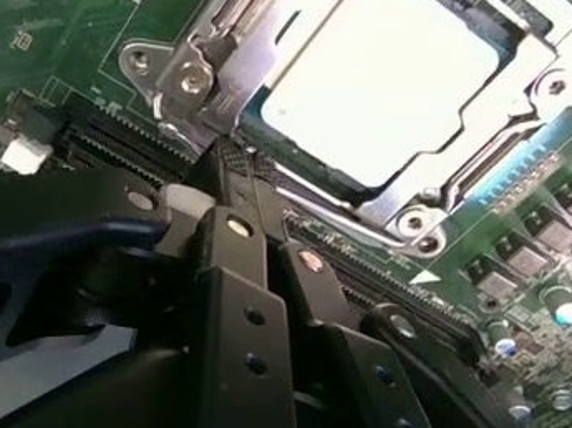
Between the surface at 53,397 and the closed cpu cover seen at 232,7, the one lying at greater depth is the closed cpu cover seen at 232,7.
Between the surface at 440,29 and the surface at 385,226, the one that lies farther from the camera is the surface at 385,226.
The surface at 246,25 lies at roughly 14.5 centimetres from the camera.
The z-distance from the camera to the surface at 237,204 is 13.0 centimetres.
Between the surface at 446,29 and the surface at 128,291, the greater distance from the camera belongs to the surface at 446,29.
The closed cpu cover seen at 232,7 lies at a distance from the surface at 128,291 of about 6.9 centimetres.
From the surface at 440,29 to the surface at 237,204 it is 5.9 centimetres.
